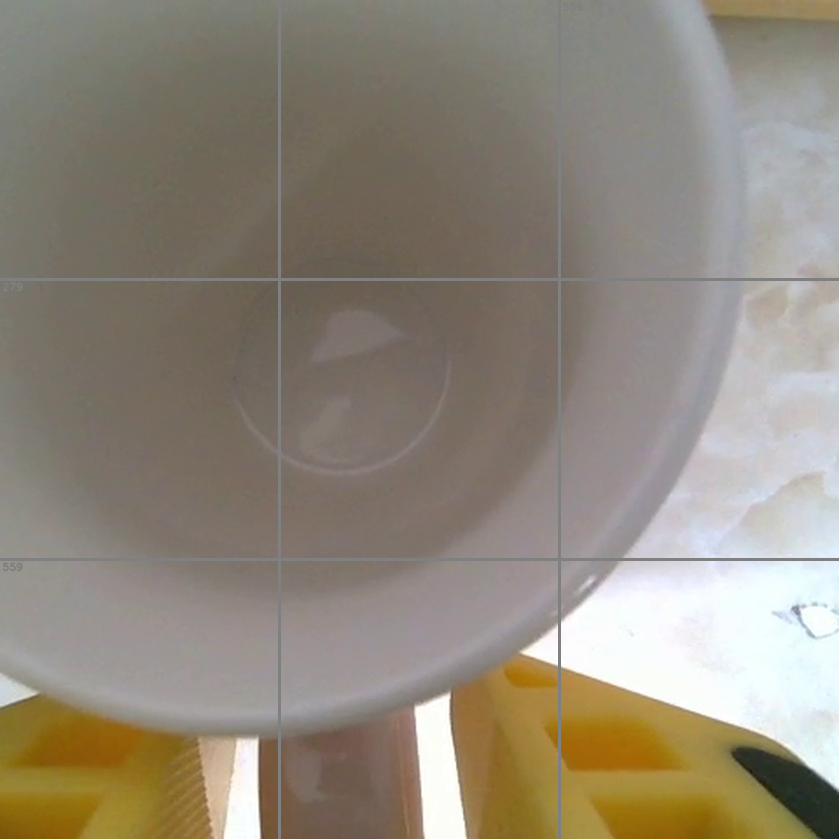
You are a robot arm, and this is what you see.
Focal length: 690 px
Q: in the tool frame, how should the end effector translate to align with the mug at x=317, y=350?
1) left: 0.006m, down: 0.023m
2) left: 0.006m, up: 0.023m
2
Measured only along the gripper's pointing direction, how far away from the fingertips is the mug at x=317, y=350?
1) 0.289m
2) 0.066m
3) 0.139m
2
